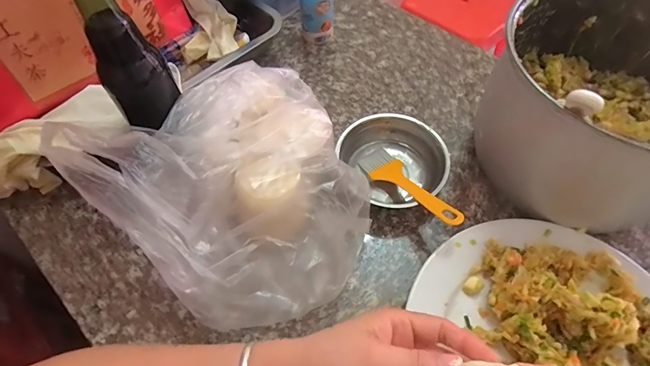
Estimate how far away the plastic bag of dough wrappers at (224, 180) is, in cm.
37.2
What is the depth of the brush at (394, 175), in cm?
39.5
